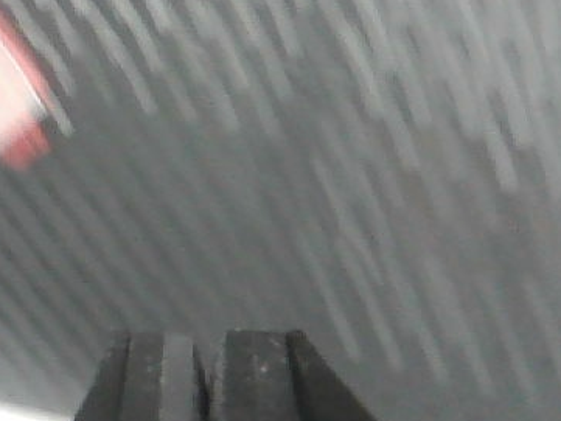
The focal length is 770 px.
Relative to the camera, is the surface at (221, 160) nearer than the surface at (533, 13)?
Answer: no
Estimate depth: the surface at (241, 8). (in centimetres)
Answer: ~25.7 cm
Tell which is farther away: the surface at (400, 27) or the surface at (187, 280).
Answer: the surface at (187, 280)
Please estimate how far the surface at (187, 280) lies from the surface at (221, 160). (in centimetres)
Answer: ~5.2 cm
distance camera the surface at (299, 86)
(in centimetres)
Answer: ~26.3 cm
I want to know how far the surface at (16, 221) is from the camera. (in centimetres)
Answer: ~30.2 cm
